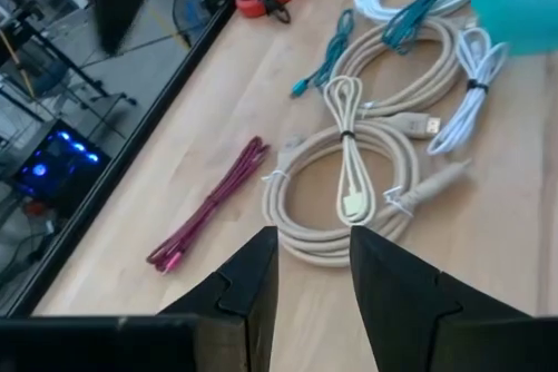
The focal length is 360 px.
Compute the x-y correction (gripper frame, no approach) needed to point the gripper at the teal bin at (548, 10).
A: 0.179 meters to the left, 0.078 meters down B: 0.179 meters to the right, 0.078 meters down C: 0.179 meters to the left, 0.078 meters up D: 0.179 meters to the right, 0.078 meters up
D
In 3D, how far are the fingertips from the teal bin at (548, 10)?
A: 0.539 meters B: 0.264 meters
B
